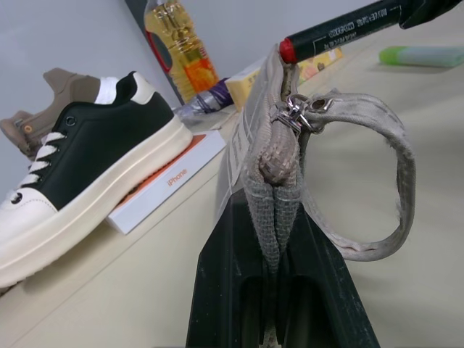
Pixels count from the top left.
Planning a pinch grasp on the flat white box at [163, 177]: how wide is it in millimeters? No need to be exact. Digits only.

30

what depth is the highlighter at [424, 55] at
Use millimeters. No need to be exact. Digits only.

326

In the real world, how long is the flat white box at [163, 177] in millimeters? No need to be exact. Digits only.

177

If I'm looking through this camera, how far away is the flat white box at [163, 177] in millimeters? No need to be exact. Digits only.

335

